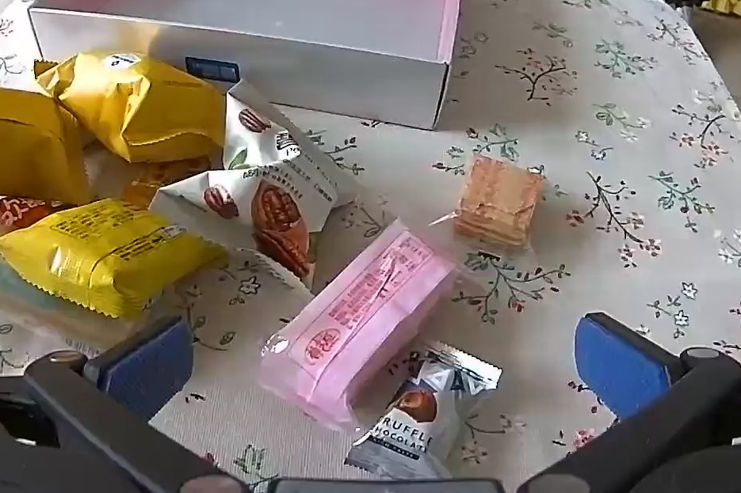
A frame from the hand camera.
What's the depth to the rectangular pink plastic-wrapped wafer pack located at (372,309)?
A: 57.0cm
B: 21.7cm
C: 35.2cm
B
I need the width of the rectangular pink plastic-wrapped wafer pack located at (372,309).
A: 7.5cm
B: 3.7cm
B
